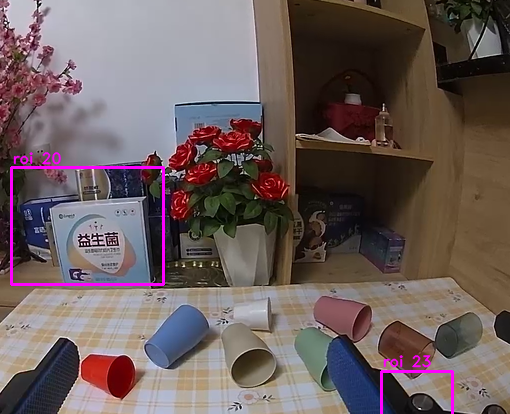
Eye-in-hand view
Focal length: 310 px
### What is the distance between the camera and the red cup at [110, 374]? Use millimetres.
334 mm

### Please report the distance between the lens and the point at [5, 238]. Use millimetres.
835 mm

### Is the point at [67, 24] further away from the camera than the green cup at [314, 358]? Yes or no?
yes

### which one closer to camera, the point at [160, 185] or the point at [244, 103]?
the point at [160, 185]

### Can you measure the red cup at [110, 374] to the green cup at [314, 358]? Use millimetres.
294 mm

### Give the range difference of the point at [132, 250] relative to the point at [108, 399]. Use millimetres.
420 mm

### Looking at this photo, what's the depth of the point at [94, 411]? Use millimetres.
314 mm

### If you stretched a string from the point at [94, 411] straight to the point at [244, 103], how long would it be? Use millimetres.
871 mm

